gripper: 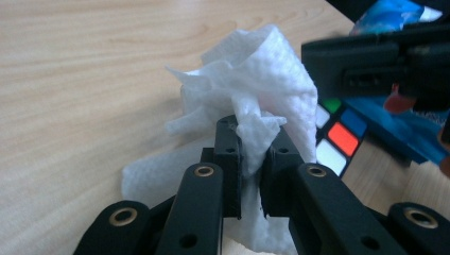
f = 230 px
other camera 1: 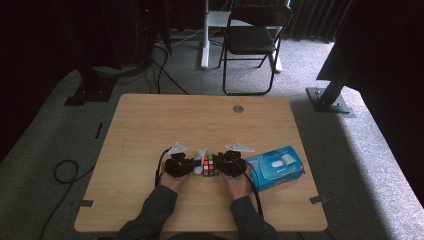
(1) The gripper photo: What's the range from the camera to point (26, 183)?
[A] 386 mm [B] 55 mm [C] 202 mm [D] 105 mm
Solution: D
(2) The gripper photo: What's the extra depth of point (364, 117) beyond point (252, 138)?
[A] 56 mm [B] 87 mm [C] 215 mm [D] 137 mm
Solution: D
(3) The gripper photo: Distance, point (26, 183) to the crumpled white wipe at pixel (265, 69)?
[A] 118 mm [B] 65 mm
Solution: A
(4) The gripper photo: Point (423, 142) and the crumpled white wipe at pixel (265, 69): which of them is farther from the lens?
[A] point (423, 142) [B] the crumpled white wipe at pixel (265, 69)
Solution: A
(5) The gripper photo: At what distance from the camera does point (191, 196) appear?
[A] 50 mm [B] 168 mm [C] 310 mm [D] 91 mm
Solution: A
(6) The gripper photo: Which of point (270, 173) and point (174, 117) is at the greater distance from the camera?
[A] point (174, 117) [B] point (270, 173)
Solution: A
